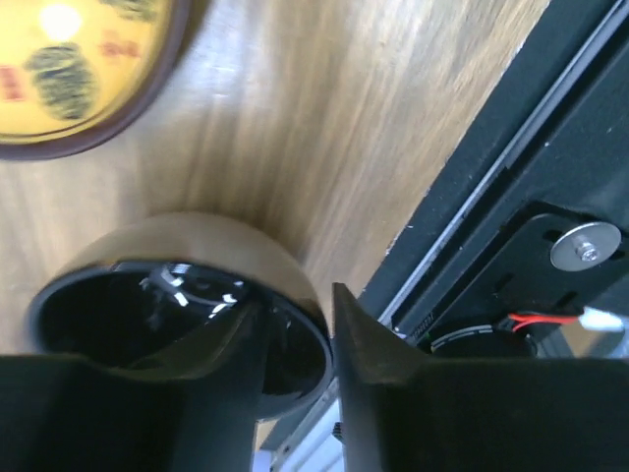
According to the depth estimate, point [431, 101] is 14 centimetres from the camera.
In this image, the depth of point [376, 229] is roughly 18 centimetres.
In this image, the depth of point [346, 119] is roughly 14 centimetres.
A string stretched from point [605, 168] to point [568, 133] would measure 3 centimetres.
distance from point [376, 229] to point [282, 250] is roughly 5 centimetres
